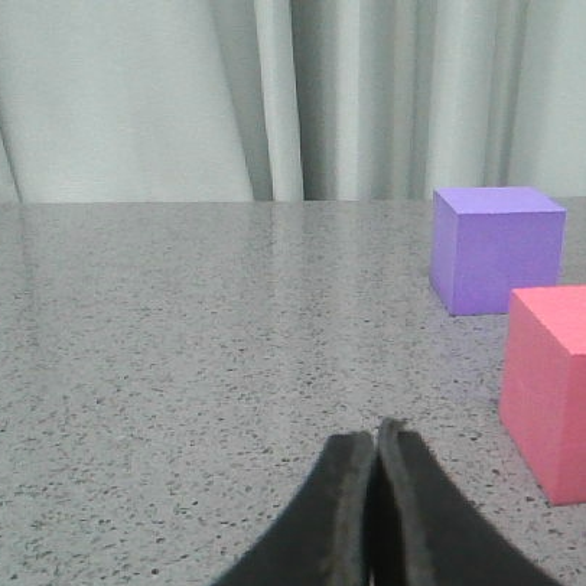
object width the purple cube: 3.0 inches
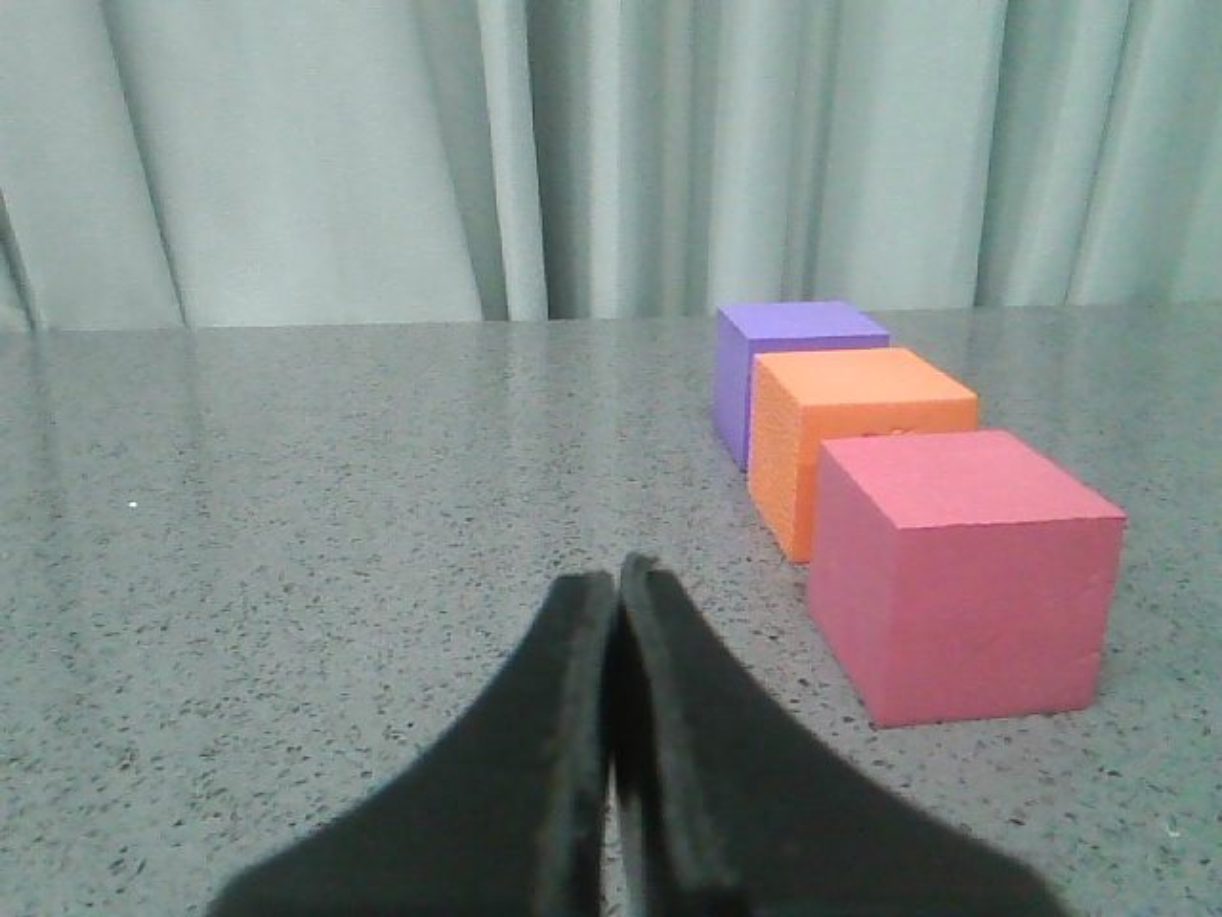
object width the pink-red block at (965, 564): 3.4 inches
